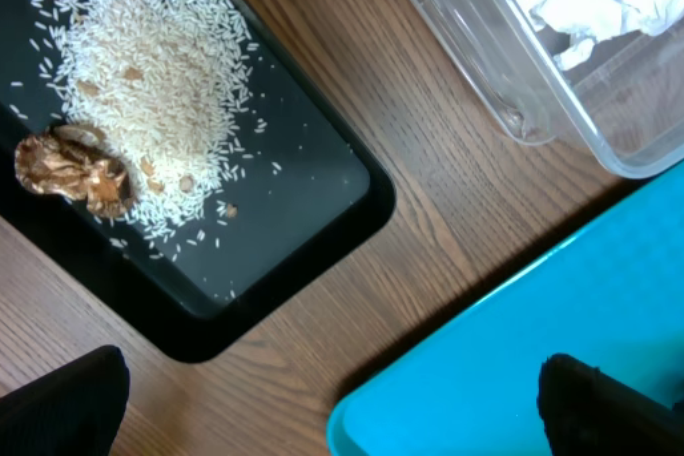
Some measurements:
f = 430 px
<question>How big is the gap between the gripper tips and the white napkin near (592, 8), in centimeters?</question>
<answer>Roughly 24.0 cm</answer>
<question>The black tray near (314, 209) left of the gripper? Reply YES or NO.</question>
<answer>YES</answer>
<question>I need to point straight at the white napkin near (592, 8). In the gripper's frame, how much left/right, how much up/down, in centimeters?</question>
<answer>13.7 cm right / 7.2 cm up</answer>
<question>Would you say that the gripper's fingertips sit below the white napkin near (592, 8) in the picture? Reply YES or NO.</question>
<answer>YES</answer>
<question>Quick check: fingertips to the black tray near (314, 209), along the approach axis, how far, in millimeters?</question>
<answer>Roughly 197 mm</answer>
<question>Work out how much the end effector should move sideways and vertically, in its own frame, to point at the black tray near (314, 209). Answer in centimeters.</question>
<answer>1.5 cm left / 5.2 cm down</answer>
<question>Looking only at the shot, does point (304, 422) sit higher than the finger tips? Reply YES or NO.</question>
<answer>NO</answer>
